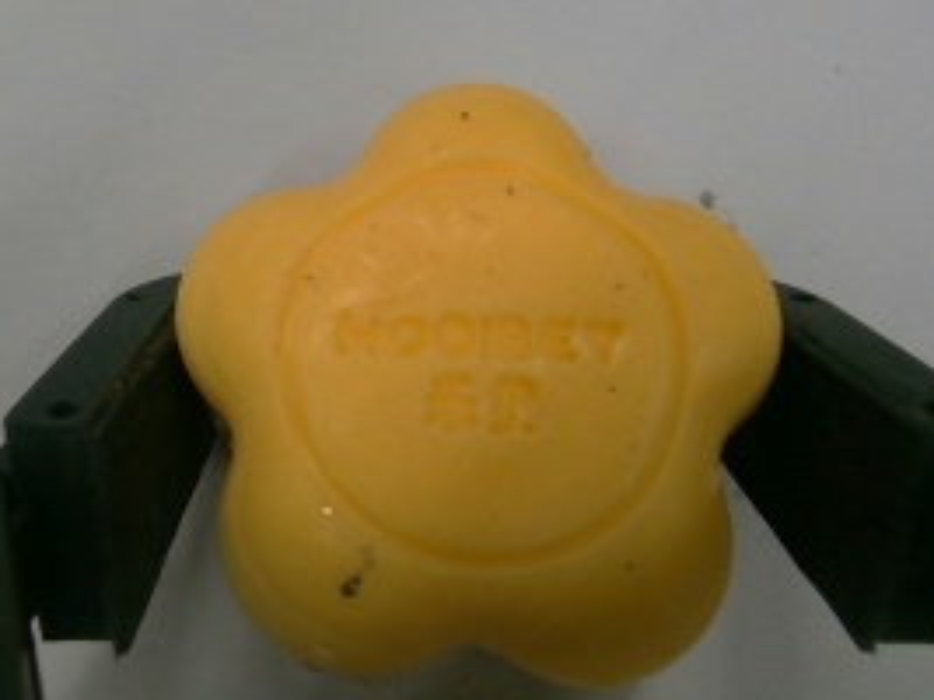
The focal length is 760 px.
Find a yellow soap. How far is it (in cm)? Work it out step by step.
Pixel: (477, 330)
Opposite edges: (190, 368), (756, 395)
Span in pixels = √((756 - 190)² + (395 - 368)²) = 567 px
True span ≈ 5.2 cm
Distance from the camera = focal length × true span / span in pixels = 760 × 5.2 / 567 = 7.0 cm
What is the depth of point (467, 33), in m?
0.13
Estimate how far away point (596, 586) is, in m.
0.06
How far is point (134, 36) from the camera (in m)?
0.13
